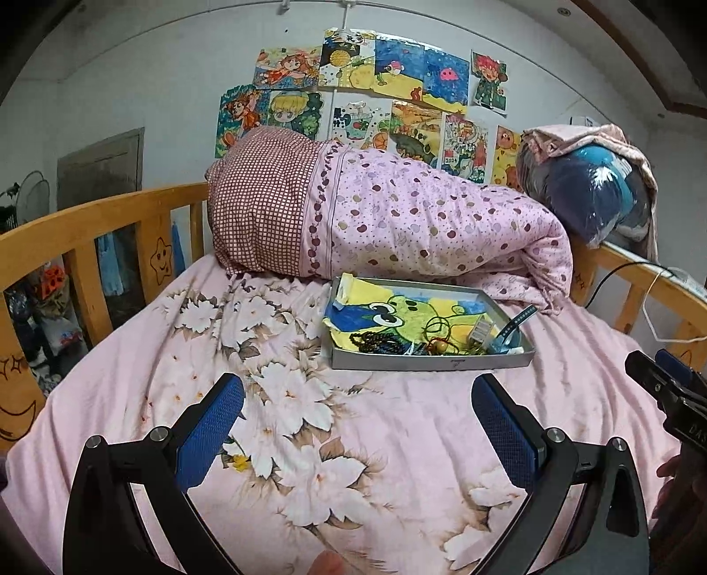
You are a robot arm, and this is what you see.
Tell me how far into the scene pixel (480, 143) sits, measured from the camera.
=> Relative to the camera, pixel (480, 143) sits at a depth of 113.2 cm.
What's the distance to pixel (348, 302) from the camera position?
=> Pixel (348, 302) appears at a camera distance of 54.1 cm.
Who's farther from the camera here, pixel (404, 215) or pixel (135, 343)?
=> Between pixel (404, 215) and pixel (135, 343), the greater distance from the camera belongs to pixel (404, 215).
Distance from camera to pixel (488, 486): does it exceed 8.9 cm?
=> Yes
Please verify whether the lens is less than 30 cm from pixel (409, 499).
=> Yes
